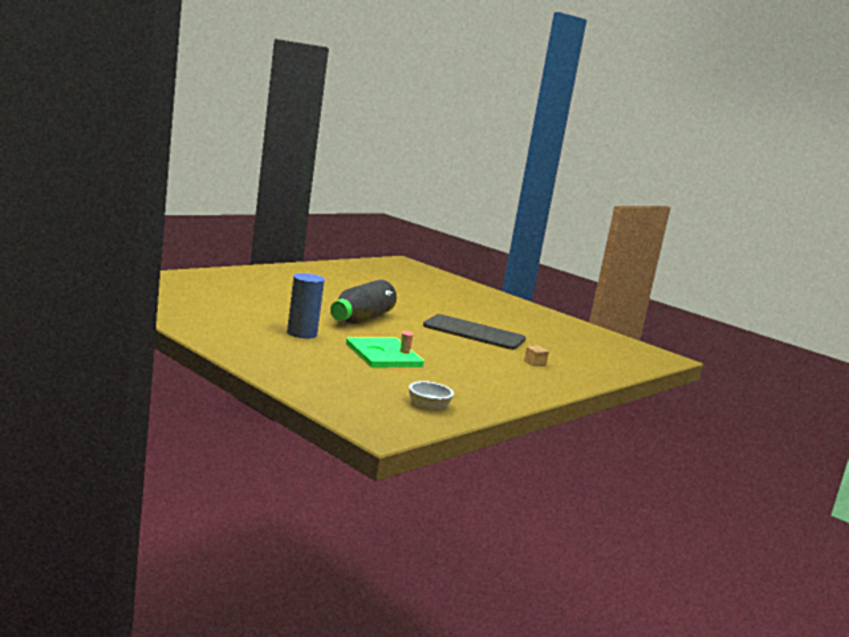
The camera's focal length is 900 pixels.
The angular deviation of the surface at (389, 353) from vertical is 89 deg.
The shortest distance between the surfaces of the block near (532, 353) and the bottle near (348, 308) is 23.6 cm.
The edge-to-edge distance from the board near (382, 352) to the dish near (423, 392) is 9.8 cm.
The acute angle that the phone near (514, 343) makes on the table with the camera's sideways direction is 21 deg.
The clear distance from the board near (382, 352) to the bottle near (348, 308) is 6.1 cm.
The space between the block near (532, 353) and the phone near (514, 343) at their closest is 4.6 cm.
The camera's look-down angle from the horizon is 16 deg.
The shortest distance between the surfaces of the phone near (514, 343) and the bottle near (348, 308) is 5.6 cm.
